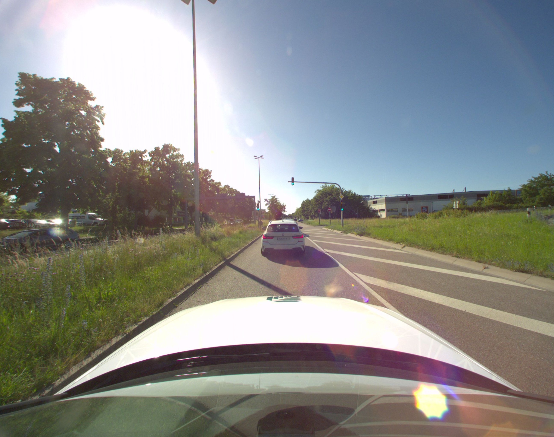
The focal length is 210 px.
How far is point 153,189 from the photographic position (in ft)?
103

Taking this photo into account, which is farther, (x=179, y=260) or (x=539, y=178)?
(x=539, y=178)

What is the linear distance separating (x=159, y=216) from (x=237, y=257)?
4940cm

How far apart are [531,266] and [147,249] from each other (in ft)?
33.9

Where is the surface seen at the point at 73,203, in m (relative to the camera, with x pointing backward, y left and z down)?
(-21.64, 21.68, -1.41)

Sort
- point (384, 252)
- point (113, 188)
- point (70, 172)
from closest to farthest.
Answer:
point (384, 252)
point (70, 172)
point (113, 188)

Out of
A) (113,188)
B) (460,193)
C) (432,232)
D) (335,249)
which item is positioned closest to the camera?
(335,249)

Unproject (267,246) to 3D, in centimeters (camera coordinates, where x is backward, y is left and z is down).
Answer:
(-773, 50, 109)

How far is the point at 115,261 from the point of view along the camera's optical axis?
4899 millimetres

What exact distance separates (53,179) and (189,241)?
71.0ft

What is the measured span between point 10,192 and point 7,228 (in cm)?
869

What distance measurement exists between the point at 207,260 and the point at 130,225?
40858mm

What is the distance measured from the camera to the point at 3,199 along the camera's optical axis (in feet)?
61.3

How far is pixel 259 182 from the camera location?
4301 centimetres

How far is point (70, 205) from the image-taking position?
22182 millimetres

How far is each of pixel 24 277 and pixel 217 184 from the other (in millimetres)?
70506

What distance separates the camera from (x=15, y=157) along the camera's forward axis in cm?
1708

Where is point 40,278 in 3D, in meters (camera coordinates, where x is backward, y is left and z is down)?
(-3.26, 3.79, 0.95)

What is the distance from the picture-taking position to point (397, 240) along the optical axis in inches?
433

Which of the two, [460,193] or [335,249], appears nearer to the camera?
[335,249]

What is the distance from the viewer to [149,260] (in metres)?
5.72

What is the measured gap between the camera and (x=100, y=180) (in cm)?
2371

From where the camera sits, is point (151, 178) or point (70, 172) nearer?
point (70, 172)
